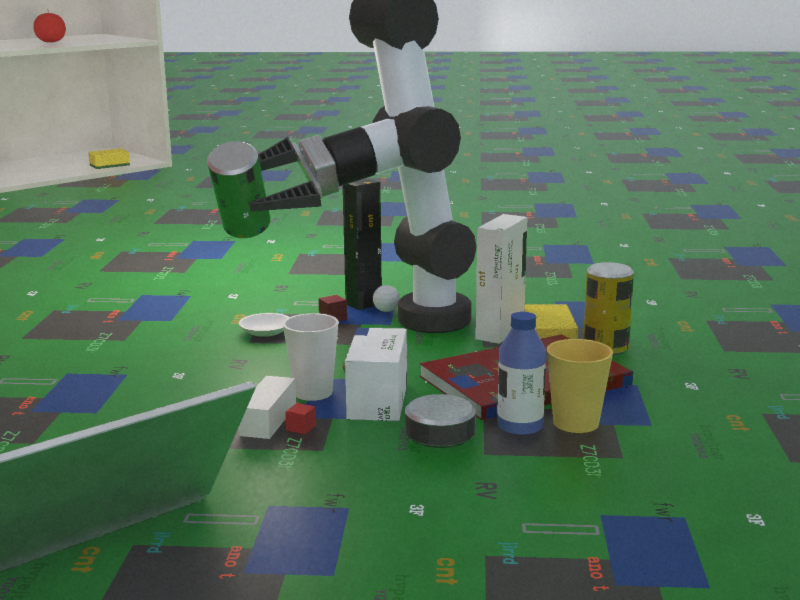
depth of the bowl at column 263, row 324:
1.65 meters
range to the spot at pixel column 116, row 506:
1.05 meters
lens-to-cup at column 311, row 353 distance:
1.36 meters
